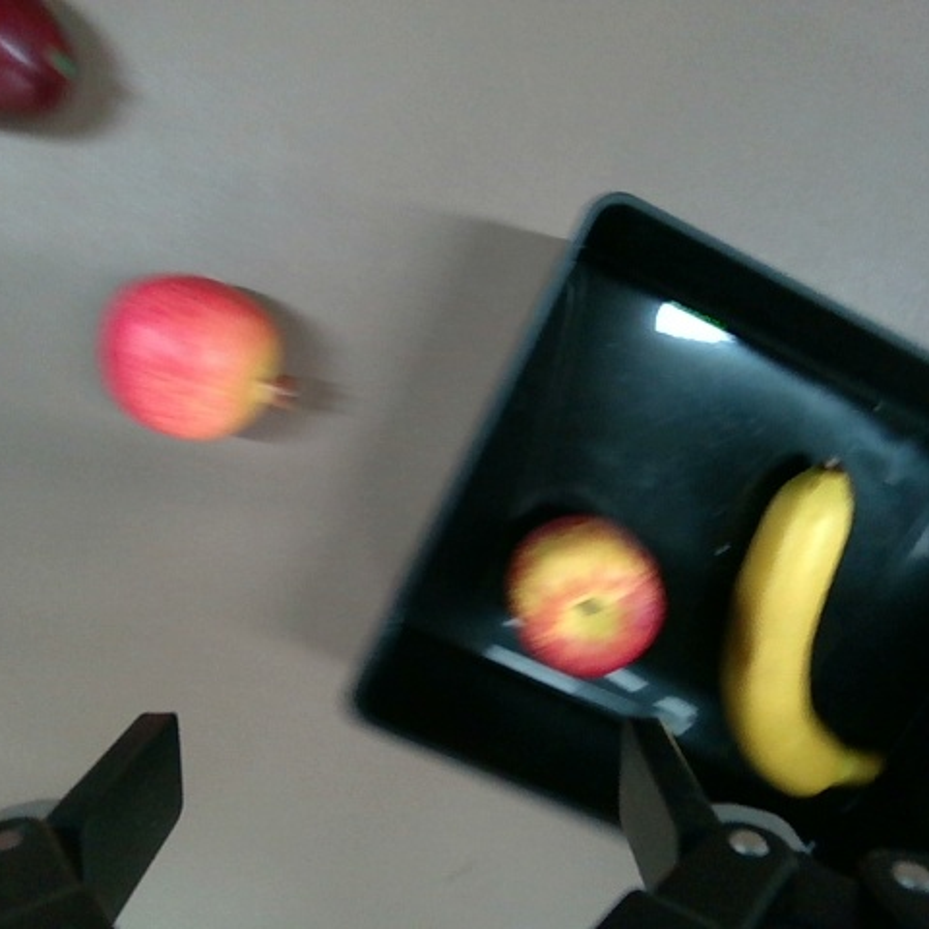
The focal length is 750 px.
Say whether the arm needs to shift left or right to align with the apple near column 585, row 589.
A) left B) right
B
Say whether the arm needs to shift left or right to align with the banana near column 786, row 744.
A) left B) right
B
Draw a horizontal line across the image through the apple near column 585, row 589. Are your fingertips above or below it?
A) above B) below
B
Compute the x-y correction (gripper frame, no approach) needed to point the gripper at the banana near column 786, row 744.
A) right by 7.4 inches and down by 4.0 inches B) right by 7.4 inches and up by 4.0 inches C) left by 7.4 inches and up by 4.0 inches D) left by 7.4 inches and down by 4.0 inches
A
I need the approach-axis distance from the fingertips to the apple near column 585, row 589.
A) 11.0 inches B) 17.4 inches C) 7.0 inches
C
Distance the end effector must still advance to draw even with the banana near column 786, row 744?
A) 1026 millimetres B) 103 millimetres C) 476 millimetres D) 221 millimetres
D
